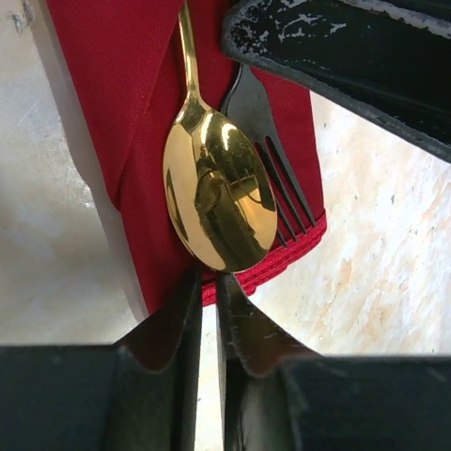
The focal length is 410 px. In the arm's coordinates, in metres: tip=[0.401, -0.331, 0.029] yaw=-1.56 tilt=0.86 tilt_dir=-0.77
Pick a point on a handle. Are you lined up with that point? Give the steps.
Handle: pixel (186, 33)
Going straight down, the gripper lands at: (190, 269)
Gap right in the picture ≈ -0.010 m
Gap up in the picture ≈ 0.081 m
Picture right, in the arm's axes = (cos(yaw), sin(yaw)) = (cos(-1.56), sin(-1.56)) = (0.011, -1.000)
Picture up, in the arm's axes = (-sin(yaw), cos(yaw)) = (1.000, 0.011)
Move = gap right * picture right + gap up * picture up = -0.010 * (0.011, -1.000) + 0.081 * (1.000, 0.011) = (0.081, 0.011) m
Target = tip + move = (0.401, -0.331) + (0.081, 0.011) = (0.482, -0.320) m
Length of the move = sqrt(0.081^2 + 0.011^2) = 0.082 m
Lined up (within 0.02 m)? 0.082 >= 0.02, so no
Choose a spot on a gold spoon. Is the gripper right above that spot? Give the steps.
Gold spoon: pixel (220, 196)
Going straight down, the gripper lands at: (190, 269)
Gap right in the picture ≈ -0.006 m (measured parallel to the ground, though from here the point appears right of the landing spot)
Gap up in the picture ≈ 0.034 m
Picture right, in the arm's axes = (cos(yaw), sin(yaw)) = (cos(-1.56), sin(-1.56)) = (0.011, -1.000)
Picture up, in the arm's axes = (-sin(yaw), cos(yaw)) = (1.000, 0.011)
Move = gap right * picture right + gap up * picture up = -0.006 * (0.011, -1.000) + 0.034 * (1.000, 0.011) = (0.034, 0.006) m
Target = tip + move = (0.401, -0.331) + (0.034, 0.006) = (0.435, -0.325) m
Length of the move = sqrt(0.034^2 + 0.006^2) = 0.035 m
Lined up (within 0.02 m)? 0.035 >= 0.02, so no
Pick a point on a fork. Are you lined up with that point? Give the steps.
Fork: pixel (244, 107)
Going straight down, the gripper lands at: (190, 269)
Gap right in the picture ≈ 0.015 m
Gap up in the picture ≈ 0.060 m
Picture right, in the arm's axes = (cos(yaw), sin(yaw)) = (cos(-1.56), sin(-1.56)) = (0.011, -1.000)
Picture up, in the arm's axes = (-sin(yaw), cos(yaw)) = (1.000, 0.011)
Move = gap right * picture right + gap up * picture up = 0.015 * (0.011, -1.000) + 0.060 * (1.000, 0.011) = (0.060, -0.014) m
Target = tip + move = (0.401, -0.331) + (0.060, -0.014) = (0.461, -0.345) m
Length of the move = sqrt(0.060^2 + (-0.014)^2) = 0.062 m
Lined up (within 0.02 m)? 0.062 >= 0.02, so no
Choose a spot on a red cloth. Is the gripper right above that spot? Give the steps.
Red cloth: pixel (117, 35)
Going straight down, the gripper lands at: (190, 269)
Gap right in the picture ≈ -0.034 m
Gap up in the picture ≈ 0.078 m
Picture right, in the arm's axes = (cos(yaw), sin(yaw)) = (cos(-1.56), sin(-1.56)) = (0.011, -1.000)
Picture up, in the arm's axes = (-sin(yaw), cos(yaw)) = (1.000, 0.011)
Move = gap right * picture right + gap up * picture up = -0.034 * (0.011, -1.000) + 0.078 * (1.000, 0.011) = (0.078, 0.035) m
Target = tip + move = (0.401, -0.331) + (0.078, 0.035) = (0.479, -0.296) m
Length of the move = sqrt(0.078^2 + 0.035^2) = 0.085 m
Lined up (within 0.02 m)? 0.085 >= 0.02, so no
